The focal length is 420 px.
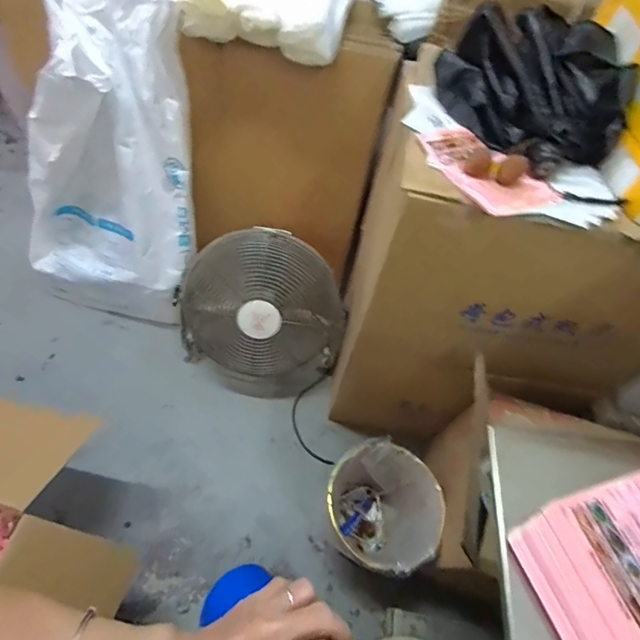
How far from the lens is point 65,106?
79.0cm

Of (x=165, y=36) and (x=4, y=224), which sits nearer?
(x=165, y=36)

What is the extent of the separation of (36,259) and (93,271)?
8.38 inches

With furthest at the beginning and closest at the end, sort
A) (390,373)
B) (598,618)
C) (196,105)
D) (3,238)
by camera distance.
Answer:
(3,238)
(196,105)
(390,373)
(598,618)

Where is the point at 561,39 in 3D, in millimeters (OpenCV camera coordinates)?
(302, -351, 524)

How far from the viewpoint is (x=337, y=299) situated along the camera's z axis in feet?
3.493

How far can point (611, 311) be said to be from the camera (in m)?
0.673

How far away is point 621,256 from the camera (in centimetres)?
53.6

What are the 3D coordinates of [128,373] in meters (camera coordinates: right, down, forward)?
(-0.545, 0.151, 1.163)

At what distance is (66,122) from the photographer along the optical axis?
2.672 feet

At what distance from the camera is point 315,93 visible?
0.934m

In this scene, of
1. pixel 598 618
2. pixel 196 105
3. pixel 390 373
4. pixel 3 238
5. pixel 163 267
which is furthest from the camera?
pixel 3 238

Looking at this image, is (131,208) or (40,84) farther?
(131,208)

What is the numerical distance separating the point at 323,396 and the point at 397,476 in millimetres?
280

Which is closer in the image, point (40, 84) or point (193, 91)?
point (40, 84)

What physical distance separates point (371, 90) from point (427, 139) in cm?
44.9

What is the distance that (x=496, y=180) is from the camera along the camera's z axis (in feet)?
1.723

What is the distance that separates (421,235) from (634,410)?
572 millimetres

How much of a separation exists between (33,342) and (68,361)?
114 mm

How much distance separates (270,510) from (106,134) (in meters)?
0.970

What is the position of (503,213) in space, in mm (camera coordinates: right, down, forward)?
(212, -123, 487)

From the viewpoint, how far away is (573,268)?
55.9 cm

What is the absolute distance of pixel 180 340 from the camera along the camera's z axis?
1.155 metres
